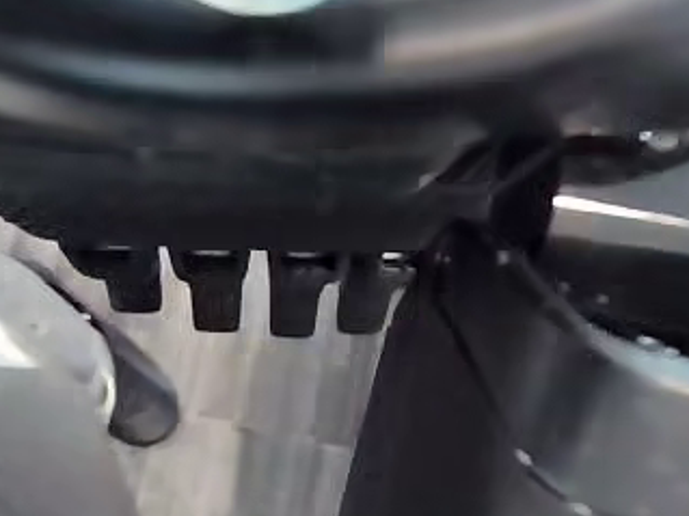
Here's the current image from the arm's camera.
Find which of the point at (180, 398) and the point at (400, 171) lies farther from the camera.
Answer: point at (180, 398)
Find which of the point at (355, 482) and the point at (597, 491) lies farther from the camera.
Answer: point at (355, 482)
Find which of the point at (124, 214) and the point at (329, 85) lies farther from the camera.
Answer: point at (124, 214)
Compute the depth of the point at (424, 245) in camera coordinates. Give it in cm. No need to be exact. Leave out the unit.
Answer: 8
